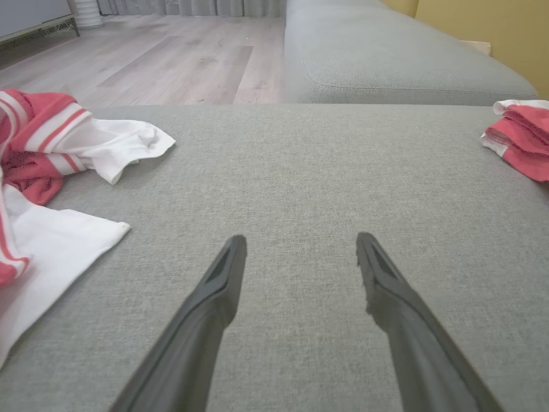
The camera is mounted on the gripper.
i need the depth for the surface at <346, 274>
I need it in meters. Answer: 0.17 meters
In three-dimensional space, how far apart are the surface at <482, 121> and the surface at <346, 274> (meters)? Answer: 0.30 meters
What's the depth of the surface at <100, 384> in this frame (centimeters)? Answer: 13 centimeters
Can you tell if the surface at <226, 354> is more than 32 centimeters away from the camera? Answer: No
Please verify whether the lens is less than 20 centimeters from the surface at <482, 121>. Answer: No
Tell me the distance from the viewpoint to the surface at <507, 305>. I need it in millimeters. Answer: 147 millimeters
